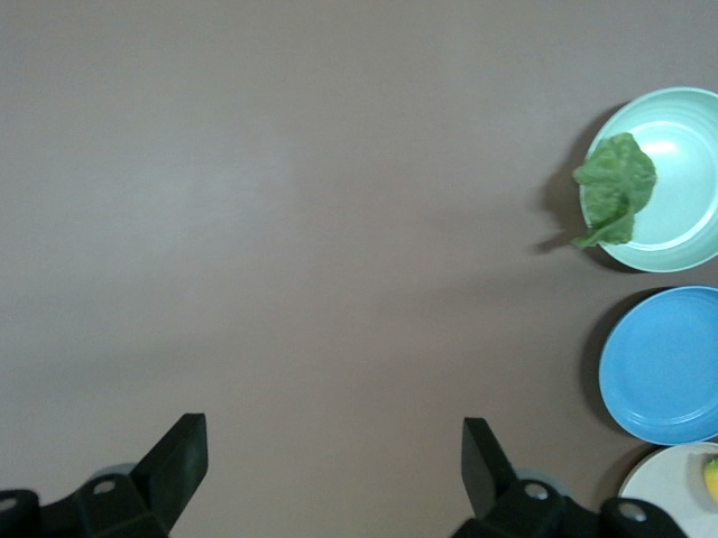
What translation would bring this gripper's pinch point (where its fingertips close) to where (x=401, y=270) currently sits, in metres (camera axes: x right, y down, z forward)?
(0.056, -0.066, 0.348)

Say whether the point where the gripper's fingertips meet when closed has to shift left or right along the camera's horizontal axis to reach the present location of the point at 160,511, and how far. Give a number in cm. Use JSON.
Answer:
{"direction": "left", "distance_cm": 4.5}

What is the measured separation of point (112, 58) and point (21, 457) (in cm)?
50.6

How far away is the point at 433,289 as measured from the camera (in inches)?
20.32

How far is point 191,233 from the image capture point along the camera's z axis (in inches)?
19.89

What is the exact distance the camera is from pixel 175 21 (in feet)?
1.538

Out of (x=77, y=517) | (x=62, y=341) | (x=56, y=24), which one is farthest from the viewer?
(x=62, y=341)

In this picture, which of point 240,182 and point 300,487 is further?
point 300,487

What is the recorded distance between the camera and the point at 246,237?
0.505 metres

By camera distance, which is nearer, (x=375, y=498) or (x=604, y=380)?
(x=604, y=380)

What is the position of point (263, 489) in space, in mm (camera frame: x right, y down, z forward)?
(-129, 279, 559)

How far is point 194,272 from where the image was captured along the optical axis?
51.3 centimetres

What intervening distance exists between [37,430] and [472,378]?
1.814 feet

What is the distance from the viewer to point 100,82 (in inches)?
18.85

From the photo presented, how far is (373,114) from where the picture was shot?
48.4 centimetres

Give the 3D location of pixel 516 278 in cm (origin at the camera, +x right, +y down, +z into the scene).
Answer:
(18.2, 0.6, 51.4)

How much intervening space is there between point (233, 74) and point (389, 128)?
182 millimetres

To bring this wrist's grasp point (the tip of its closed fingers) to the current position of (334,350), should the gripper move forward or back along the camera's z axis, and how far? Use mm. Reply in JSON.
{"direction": "forward", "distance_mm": 364}

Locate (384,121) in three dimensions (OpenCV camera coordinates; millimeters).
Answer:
(24, -170, 485)

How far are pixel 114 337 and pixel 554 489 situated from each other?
21.56 inches

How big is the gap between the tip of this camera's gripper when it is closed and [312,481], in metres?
0.447

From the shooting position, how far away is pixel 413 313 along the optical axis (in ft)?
1.708

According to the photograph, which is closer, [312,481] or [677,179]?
[677,179]

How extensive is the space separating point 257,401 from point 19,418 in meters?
0.303

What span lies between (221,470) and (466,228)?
1.417 feet

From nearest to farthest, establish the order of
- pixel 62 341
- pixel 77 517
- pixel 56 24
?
pixel 77 517 < pixel 56 24 < pixel 62 341

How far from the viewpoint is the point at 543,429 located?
0.545m
